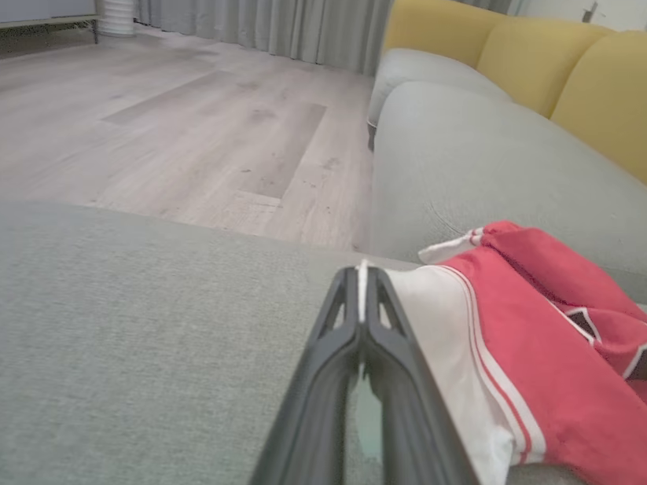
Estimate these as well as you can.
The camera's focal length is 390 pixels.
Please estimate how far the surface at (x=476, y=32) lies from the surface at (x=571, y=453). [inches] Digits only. 104
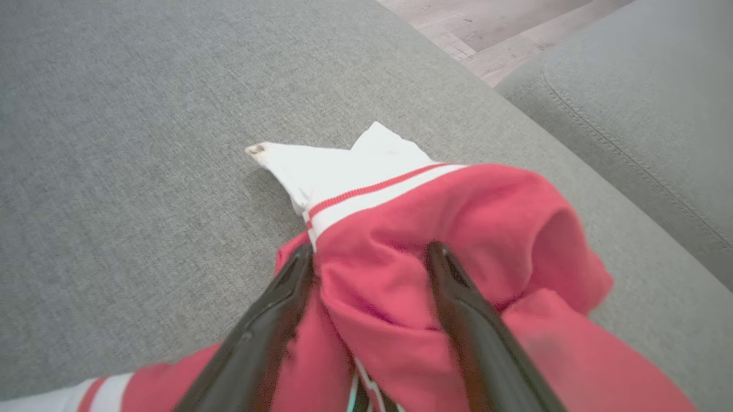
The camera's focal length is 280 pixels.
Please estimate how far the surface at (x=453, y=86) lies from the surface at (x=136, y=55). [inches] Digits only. 8
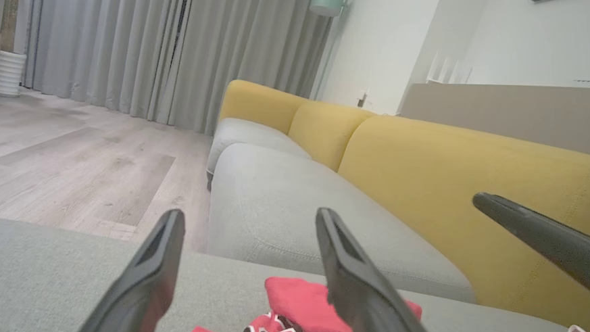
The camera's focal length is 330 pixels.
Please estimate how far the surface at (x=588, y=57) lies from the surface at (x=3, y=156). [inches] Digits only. 97
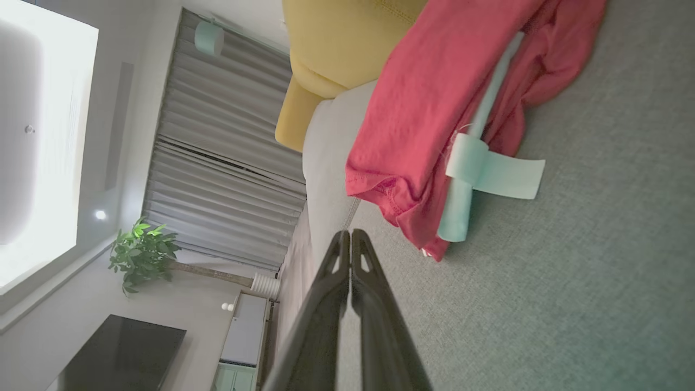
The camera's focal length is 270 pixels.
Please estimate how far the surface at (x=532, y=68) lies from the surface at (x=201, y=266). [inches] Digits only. 153
